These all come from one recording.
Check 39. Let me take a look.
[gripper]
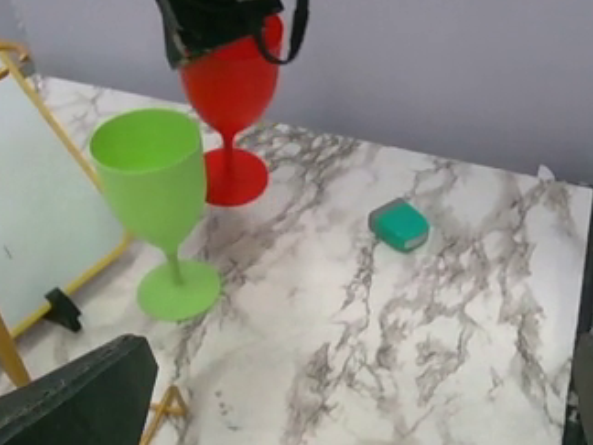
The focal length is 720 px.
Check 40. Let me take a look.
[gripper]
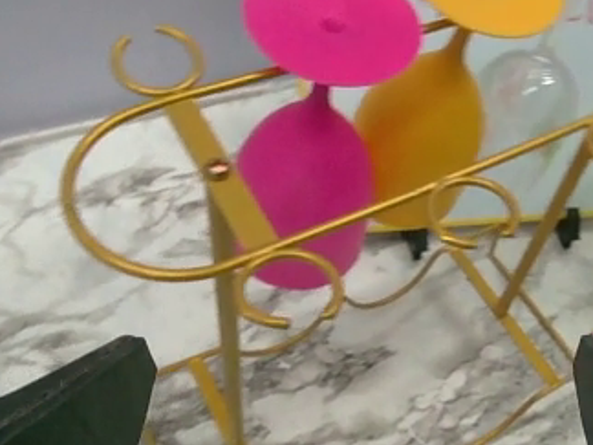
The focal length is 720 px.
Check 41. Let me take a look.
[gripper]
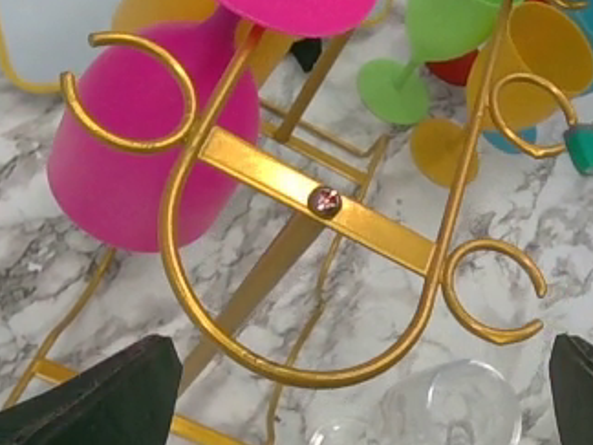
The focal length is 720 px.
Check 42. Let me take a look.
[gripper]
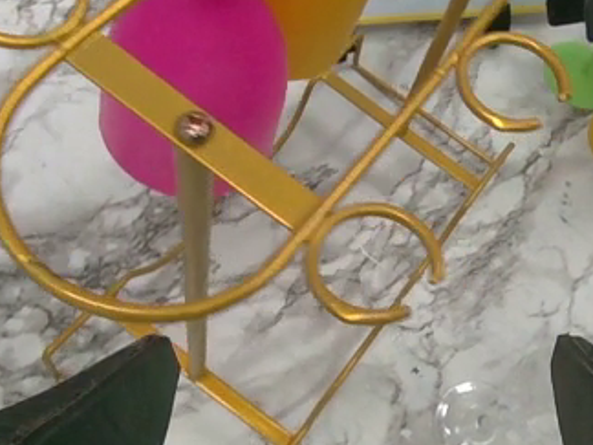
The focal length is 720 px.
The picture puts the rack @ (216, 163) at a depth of 18.8 cm.
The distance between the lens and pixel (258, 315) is 52.2 cm.
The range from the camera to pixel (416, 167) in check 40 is 40.6 cm.
